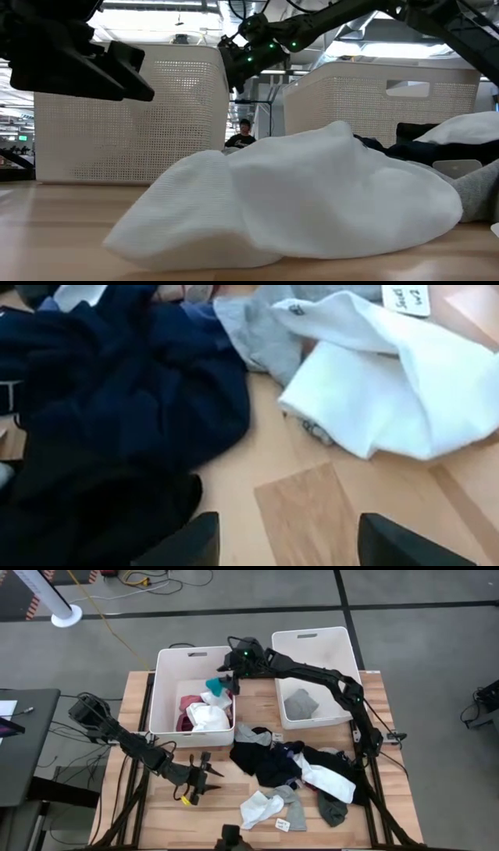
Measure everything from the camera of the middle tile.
Question: So how far is the navy garment seen at (118, 364) from the spot at (30, 434)?
Answer: 0.070 m

Question: Which object, the spot at (152, 488) or the navy garment seen at (118, 364), has more distance to the camera?
Answer: The navy garment seen at (118, 364)

Question: If I'm looking through this camera, how far away is the spot at (188, 334)?
Answer: 0.298 m

Question: Estimate the camera's range to the spot at (227, 337).
Answer: 0.310 m

Question: Distance of the spot at (466, 395) from the lens?
Answer: 0.214 m

Question: Quick one: the spot at (30, 434) or the spot at (436, 488), which is farther out from the camera?
Answer: The spot at (30, 434)

Question: Let me know the depth of the spot at (470, 326).
Answer: 0.292 m

